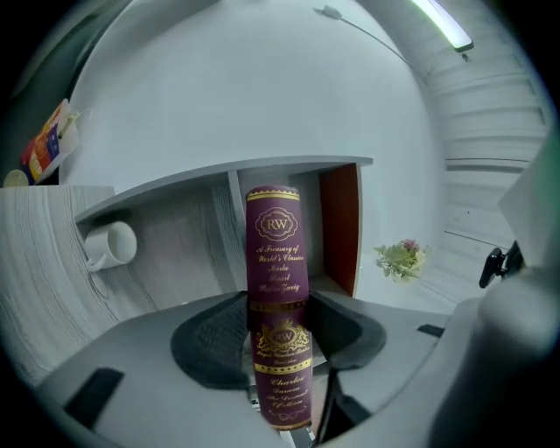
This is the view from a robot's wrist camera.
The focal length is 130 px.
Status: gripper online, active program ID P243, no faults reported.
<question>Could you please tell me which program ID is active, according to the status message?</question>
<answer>Program ID P243.</answer>
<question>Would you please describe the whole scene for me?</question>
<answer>A gripper with dark fingers is at a maroon book with gold lettering, in front of a pale shelf unit with compartments. A white mug sits in the left part of the shelf, and colourful packaging is visible at the far left. A small bunch of flowers is to the right, with a white surface beyond and a bright light at the top right.</answer>
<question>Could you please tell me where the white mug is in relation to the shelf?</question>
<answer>The white mug is in the left compartment of the shelf.</answer>
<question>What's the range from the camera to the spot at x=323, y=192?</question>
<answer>~0.325 metres.</answer>
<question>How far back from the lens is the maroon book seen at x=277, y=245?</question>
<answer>~0.091 metres.</answer>
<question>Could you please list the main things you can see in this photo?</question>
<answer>I can see a maroon book with gold lettering, a white mug, a shelf, a small bunch of flowers, some colourful packaging and dark gripper fingers.</answer>
